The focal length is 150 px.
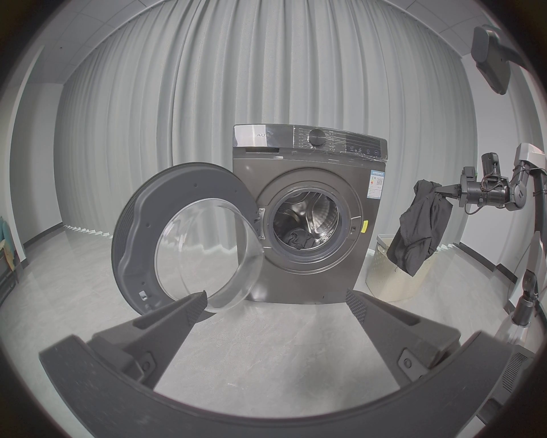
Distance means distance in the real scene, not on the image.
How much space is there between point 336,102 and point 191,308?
4.086 ft

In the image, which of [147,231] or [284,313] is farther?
[284,313]

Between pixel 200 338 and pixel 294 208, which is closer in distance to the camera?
pixel 200 338

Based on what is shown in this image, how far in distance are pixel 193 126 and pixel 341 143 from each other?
3.267ft

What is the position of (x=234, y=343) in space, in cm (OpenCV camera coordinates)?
(-17.3, 55.2, 52.3)

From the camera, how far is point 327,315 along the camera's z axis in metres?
0.678

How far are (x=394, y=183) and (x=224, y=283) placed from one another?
141.6cm

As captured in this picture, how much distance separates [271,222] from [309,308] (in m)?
0.542

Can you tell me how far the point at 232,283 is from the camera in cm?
46.8

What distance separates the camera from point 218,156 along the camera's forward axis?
1003 millimetres

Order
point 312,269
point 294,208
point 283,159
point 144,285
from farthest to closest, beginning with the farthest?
point 294,208 → point 312,269 → point 283,159 → point 144,285

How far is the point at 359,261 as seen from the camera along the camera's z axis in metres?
0.633

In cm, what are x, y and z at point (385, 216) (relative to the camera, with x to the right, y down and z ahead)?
(100.5, -1.2, 113.8)

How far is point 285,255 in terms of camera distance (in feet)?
2.102

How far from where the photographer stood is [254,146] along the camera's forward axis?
1.592 ft

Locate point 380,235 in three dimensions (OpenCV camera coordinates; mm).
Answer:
(687, 114, 819)

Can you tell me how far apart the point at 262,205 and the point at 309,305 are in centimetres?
61.7

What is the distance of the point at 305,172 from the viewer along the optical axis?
0.526 meters

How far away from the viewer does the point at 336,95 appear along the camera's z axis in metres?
0.805

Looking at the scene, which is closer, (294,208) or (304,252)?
(304,252)

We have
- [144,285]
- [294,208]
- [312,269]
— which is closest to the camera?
[144,285]

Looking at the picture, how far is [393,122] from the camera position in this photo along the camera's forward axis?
83.4 cm

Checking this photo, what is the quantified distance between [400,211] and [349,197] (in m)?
1.009
